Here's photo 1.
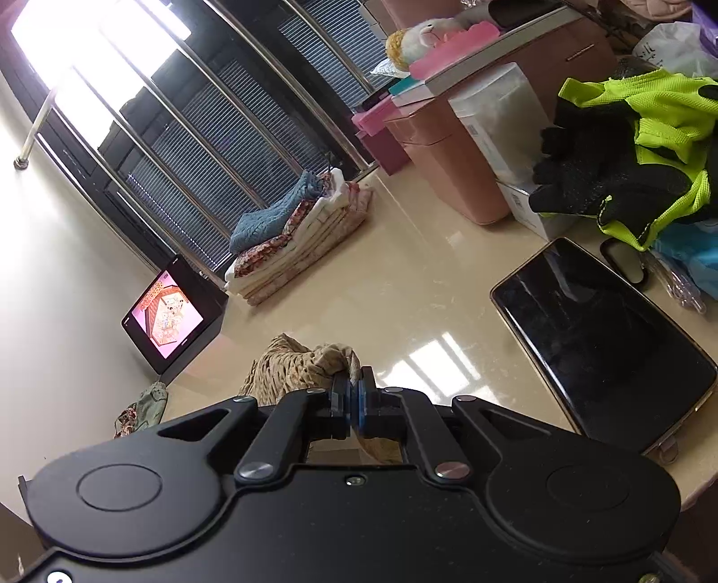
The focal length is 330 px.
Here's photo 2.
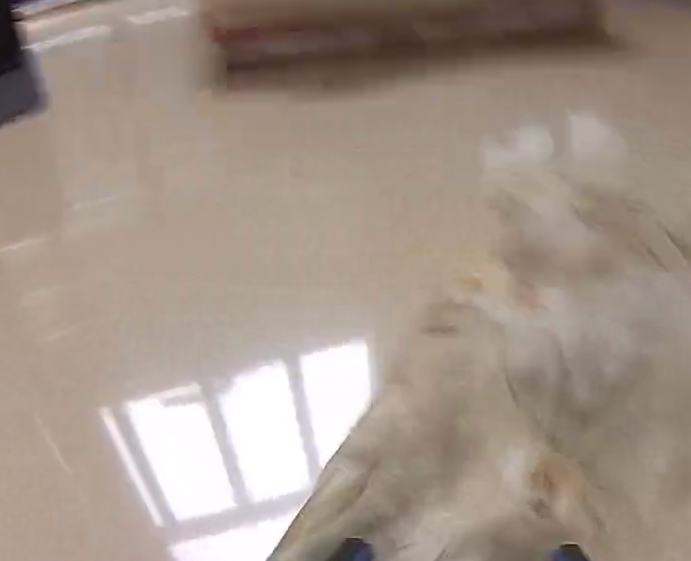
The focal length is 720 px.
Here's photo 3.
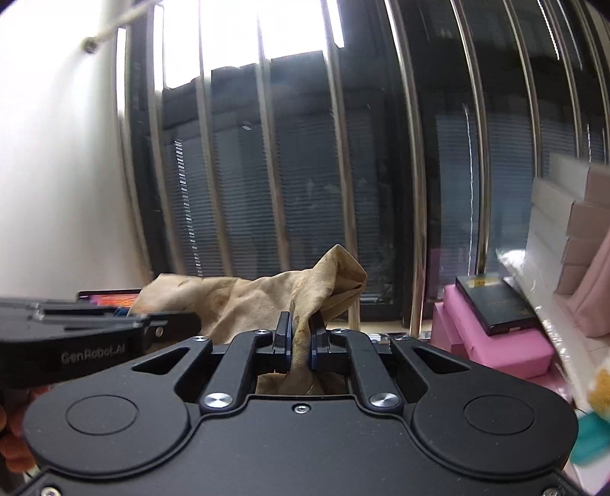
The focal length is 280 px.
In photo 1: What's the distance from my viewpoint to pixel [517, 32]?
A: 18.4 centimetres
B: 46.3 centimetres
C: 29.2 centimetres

A: 18.4 centimetres

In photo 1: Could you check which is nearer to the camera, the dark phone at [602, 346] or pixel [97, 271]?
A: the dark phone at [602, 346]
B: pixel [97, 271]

A: the dark phone at [602, 346]

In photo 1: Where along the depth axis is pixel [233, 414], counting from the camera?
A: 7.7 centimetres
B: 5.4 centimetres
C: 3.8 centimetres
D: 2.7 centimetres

A: 7.7 centimetres

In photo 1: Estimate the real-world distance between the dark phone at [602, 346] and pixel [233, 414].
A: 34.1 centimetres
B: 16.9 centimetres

B: 16.9 centimetres

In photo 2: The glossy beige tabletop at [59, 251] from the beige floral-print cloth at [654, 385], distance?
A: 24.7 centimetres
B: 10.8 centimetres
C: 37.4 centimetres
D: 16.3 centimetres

A: 24.7 centimetres

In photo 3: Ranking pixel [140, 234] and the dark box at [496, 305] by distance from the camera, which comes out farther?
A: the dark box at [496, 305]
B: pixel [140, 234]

B: pixel [140, 234]

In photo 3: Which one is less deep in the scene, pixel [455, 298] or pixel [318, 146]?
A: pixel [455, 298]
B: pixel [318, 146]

A: pixel [455, 298]

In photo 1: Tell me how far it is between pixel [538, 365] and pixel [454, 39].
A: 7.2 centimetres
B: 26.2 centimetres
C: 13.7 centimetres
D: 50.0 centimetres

B: 26.2 centimetres

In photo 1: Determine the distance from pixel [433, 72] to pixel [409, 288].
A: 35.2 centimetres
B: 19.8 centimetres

B: 19.8 centimetres

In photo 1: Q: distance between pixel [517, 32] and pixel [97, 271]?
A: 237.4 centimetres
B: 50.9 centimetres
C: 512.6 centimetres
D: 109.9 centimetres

D: 109.9 centimetres

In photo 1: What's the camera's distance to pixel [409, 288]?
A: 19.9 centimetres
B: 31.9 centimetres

B: 31.9 centimetres

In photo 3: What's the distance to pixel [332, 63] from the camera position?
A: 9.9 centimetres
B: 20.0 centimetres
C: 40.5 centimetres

C: 40.5 centimetres

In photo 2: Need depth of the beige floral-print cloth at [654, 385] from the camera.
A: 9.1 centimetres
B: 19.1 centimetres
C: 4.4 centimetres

B: 19.1 centimetres

